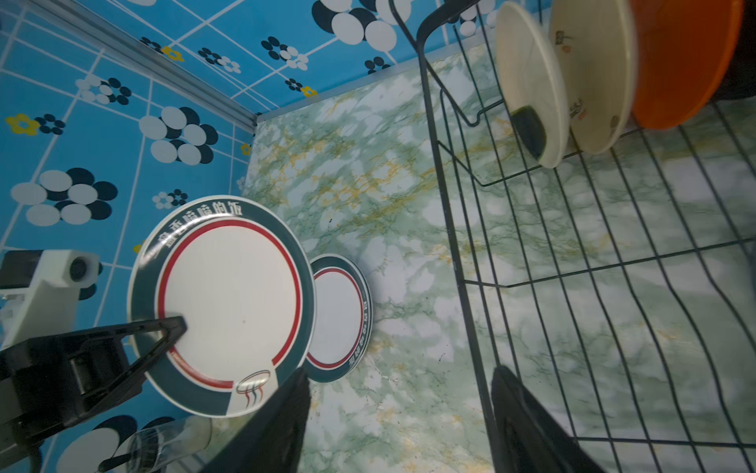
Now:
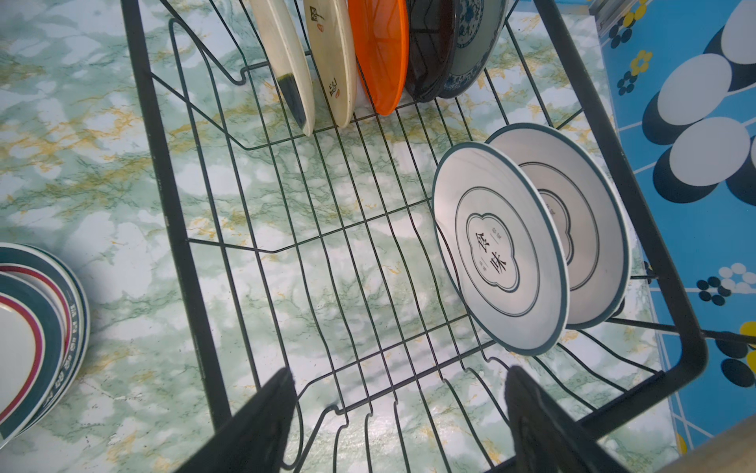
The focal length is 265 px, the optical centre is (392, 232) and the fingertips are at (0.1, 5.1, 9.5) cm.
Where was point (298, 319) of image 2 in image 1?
[527, 359]
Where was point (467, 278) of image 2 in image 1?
out of view
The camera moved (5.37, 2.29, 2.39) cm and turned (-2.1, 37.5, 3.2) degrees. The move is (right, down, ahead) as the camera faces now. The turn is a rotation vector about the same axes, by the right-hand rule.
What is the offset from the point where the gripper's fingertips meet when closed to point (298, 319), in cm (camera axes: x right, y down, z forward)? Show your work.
Match in image 1: (527, 359)
Lens distortion: small
With the camera's turn undone = (527, 359) rotated by (2.1, -37.5, -3.2) degrees = (348, 333)
Parallax in x = 348 - 298 = 50 px
Pixels from centre = 348 - 392 = -44 px
Depth = (focal length * move right - pixels from centre * move ahead) / parallax = (265 * 5.37 - (-44) * 2.39) / 50 = (1423.05 - (-105.16)) / 50 = 1528.21 / 50 = 30.6 cm
Right of the camera: about -11.0 cm
Down from the camera: about 9.5 cm
Offset = (right, down, depth) - fingertips = (-11.0, 9.5, 30.6) - (0.1, 5.1, 9.5) = (-11.1, 4.4, 21.1) cm
If I closed now, would that point be between the fingertips? no
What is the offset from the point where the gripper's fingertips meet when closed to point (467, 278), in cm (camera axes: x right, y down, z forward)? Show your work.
Match in image 1: out of view, so can't triangulate
Estimated depth: about 27.7 cm
Right of the camera: about 7.8 cm
Down from the camera: about 4.5 cm
Offset = (right, down, depth) - fingertips = (7.8, 4.5, 27.7) - (0.1, 5.1, 9.5) = (7.7, -0.6, 18.2) cm
If I closed now, would that point be between the fingertips? no
